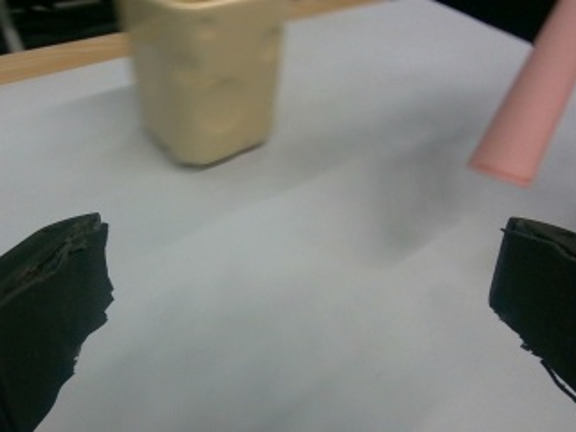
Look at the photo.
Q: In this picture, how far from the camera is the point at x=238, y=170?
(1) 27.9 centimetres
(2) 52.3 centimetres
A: 1
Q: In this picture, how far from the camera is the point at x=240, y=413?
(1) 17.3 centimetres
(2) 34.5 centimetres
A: 1
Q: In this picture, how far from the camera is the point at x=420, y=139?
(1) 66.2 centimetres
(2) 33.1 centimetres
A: 2
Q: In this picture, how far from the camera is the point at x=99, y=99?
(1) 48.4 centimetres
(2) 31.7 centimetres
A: 2
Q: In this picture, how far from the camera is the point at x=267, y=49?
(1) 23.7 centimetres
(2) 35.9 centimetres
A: 1
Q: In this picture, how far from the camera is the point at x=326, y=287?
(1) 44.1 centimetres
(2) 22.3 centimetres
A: 2
